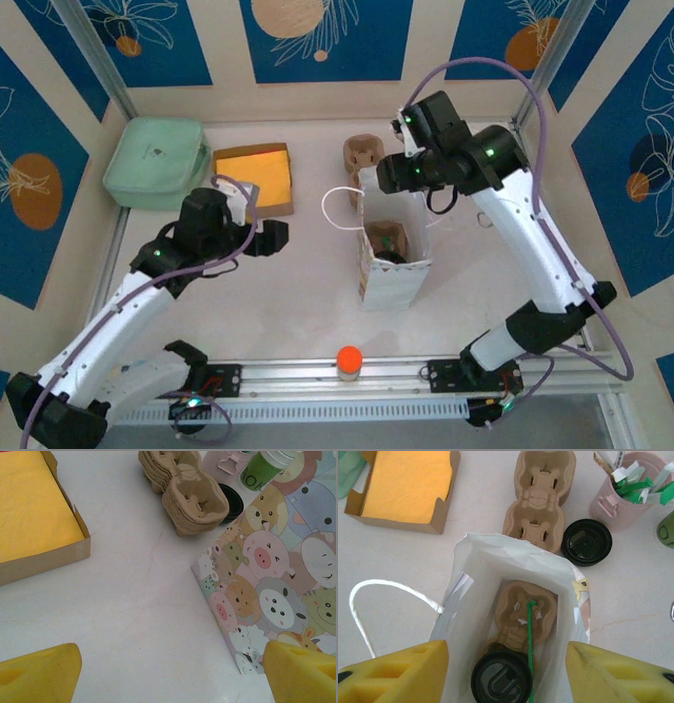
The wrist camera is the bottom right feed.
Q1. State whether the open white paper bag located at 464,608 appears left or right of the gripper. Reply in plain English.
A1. The open white paper bag located at 464,608 is positioned to the gripper's left.

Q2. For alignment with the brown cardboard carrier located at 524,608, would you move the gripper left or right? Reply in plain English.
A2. Aligning the TCP with the brown cardboard carrier located at 524,608 requires a shift to the right.

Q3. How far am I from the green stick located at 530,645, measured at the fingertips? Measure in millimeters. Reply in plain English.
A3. The green stick located at 530,645 is located 299 mm from the end effector's fingertips.

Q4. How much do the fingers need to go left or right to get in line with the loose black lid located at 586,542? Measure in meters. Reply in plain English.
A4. Centering the tool tip on the loose black lid located at 586,542 calls for a sideways translation of 0.157 m to the right.

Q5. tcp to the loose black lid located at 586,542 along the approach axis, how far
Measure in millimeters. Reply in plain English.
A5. Depth-wise, along the approach, the loose black lid located at 586,542 lies in front of the fingers by 325 mm.

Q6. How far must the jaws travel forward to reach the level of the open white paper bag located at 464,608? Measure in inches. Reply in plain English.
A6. The approach-axis offset between the TCP and the open white paper bag located at 464,608 is 5.0 in.

